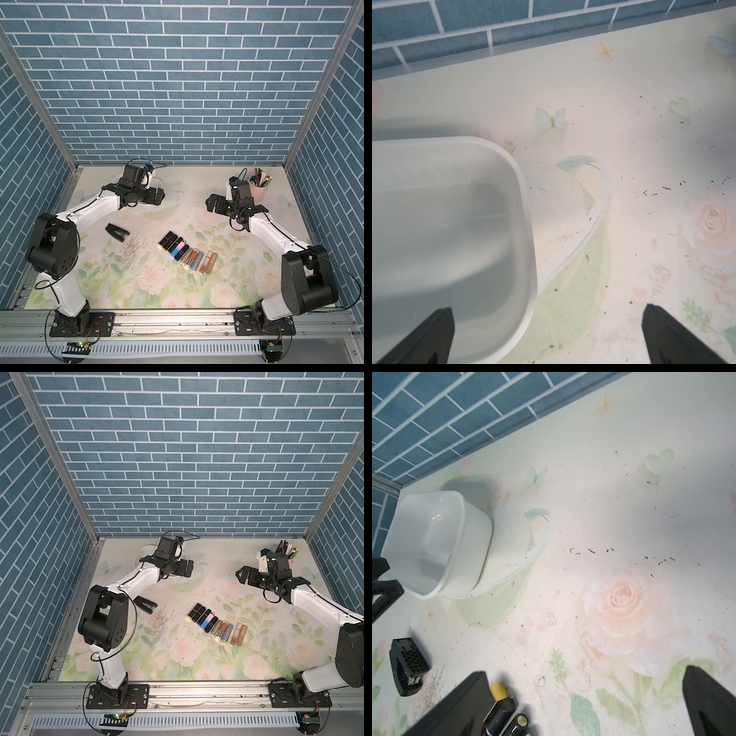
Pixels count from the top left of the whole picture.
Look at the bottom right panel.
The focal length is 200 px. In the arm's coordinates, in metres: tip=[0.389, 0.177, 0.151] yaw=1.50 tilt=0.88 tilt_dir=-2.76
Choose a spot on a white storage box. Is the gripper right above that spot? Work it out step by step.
White storage box: at (475, 548)
Going straight down, the gripper lands at: (644, 652)
Offset right in the image ~ -0.254 m
Offset up in the image ~ 0.137 m
Image right, in the arm's axes = (cos(yaw), sin(yaw)) = (cos(1.50), sin(1.50)) = (0.071, 0.997)
Image up, in the arm's axes = (-sin(yaw), cos(yaw)) = (-0.997, 0.071)
Move = offset right * image right + offset up * image up = -0.254 * (0.071, 0.997) + 0.137 * (-0.997, 0.071) = (-0.155, -0.244) m
New position = tip + move = (0.389, 0.177) + (-0.155, -0.244) = (0.234, -0.067) m
Length of the move = sqrt((-0.155)**2 + (-0.244)**2) = 0.289 m
Lined up (within 0.02 m)? 0.289 >= 0.02, so no
